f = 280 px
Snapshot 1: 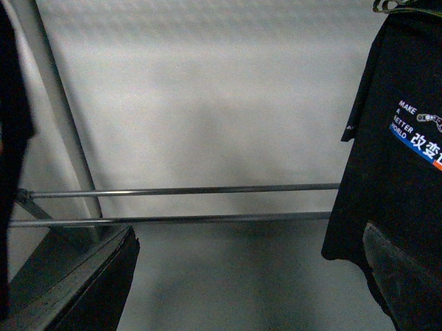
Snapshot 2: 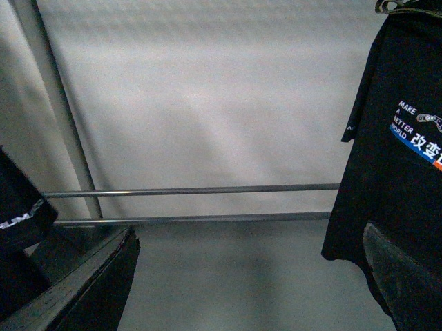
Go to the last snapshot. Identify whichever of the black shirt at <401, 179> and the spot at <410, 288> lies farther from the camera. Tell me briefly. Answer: The black shirt at <401, 179>, I'd say.
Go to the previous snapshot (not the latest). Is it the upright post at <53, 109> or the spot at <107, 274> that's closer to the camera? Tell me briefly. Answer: The spot at <107, 274>, it seems.
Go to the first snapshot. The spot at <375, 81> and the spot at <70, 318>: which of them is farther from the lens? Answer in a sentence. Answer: My answer is the spot at <375, 81>.
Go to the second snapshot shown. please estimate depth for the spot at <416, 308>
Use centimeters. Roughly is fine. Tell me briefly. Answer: Around 8 cm.
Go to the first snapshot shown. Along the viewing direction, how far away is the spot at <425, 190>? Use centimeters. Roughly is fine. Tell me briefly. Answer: 57 cm, roughly.
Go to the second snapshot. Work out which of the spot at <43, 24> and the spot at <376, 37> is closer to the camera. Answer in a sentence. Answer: It looks like the spot at <376, 37> is nearer.
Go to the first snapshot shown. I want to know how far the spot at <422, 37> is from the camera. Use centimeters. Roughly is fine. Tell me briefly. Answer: Maybe 51 cm.
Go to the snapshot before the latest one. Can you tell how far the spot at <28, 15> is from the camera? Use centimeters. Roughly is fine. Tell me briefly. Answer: About 107 cm.
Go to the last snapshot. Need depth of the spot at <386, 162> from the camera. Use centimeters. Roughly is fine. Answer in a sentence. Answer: It's 68 cm away.
